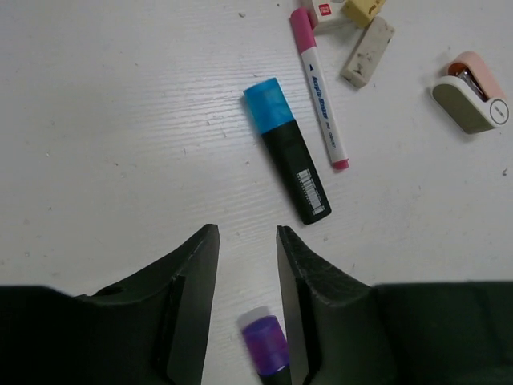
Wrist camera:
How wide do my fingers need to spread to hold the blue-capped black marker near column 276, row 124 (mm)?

Approximately 26 mm.

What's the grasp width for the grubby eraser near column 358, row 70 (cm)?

It's about 2.2 cm across.

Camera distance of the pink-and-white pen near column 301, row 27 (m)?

That's 0.228 m.

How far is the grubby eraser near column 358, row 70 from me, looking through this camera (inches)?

That's 9.3 in.

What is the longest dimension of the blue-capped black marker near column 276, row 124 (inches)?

Looks like 4.1 in.

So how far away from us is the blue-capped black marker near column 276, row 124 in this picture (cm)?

21.5 cm, roughly.

